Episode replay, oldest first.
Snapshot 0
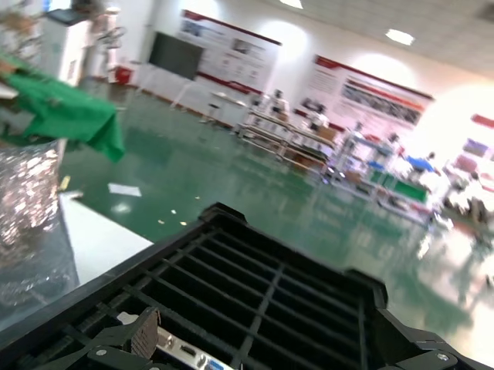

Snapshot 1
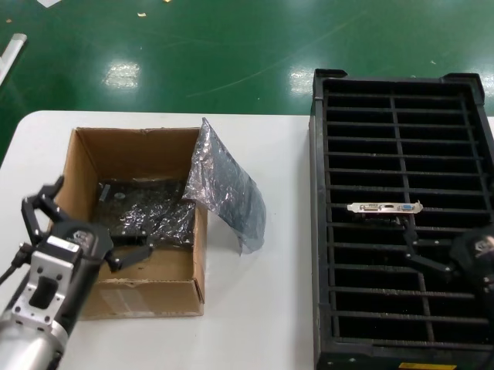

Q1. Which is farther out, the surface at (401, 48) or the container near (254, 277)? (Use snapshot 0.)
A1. Looking at the surface at (401, 48) and the container near (254, 277), the one further back is the surface at (401, 48).

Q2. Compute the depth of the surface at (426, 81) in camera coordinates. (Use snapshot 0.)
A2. Seen from the camera, the surface at (426, 81) lies at a depth of 5.85 m.

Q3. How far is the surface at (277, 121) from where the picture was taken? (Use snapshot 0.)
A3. The camera depth at the surface at (277, 121) is 6.46 m.

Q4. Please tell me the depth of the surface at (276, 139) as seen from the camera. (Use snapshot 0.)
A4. The surface at (276, 139) is at a depth of 6.57 m.

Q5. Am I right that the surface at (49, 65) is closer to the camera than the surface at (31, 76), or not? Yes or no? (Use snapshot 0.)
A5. no

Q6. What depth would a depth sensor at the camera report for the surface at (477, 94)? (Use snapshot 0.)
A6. The surface at (477, 94) is at a depth of 5.60 m.

